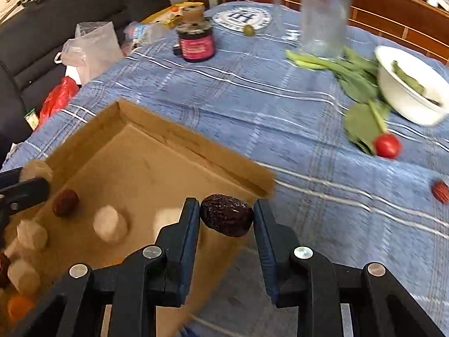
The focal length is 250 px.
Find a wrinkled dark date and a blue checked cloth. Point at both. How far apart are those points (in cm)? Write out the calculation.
Wrinkled dark date: pixel (227, 214), depth: about 11.1 cm
Blue checked cloth: pixel (267, 105), depth: about 29.5 cm
Gap across the image: about 9.3 cm
Depth gap = 29.5 - 11.1 = 18.4 cm
Total distance = sqrt(gap across the image^2 + depth gap^2) = sqrt(9.3^2 + 18.4^2) = 20.6 cm
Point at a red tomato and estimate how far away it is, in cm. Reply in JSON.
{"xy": [387, 145], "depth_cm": 21.9}
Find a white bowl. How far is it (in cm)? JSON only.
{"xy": [415, 96], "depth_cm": 22.1}
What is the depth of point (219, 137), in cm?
26.7
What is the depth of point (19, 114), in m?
0.735
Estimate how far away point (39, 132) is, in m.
0.286
